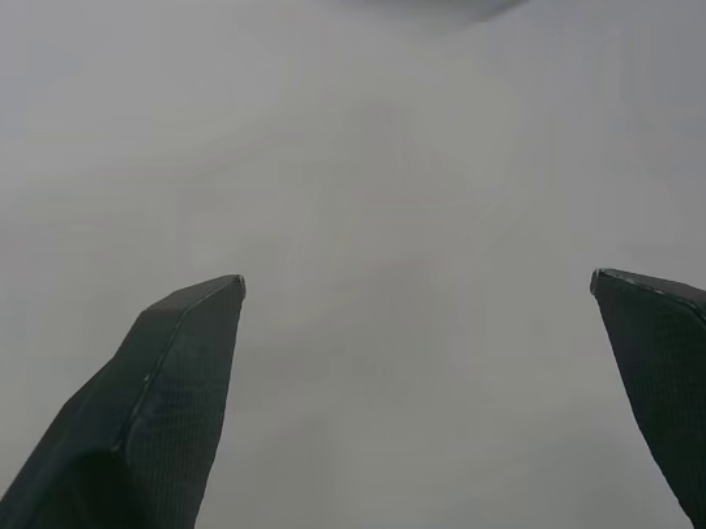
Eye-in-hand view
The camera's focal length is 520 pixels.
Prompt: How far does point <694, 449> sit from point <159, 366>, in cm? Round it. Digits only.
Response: 7

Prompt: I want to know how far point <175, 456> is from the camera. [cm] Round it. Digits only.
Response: 7

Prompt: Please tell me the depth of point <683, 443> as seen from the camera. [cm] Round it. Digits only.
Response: 7

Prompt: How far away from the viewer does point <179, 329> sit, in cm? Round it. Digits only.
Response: 7

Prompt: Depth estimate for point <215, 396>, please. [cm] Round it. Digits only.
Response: 8

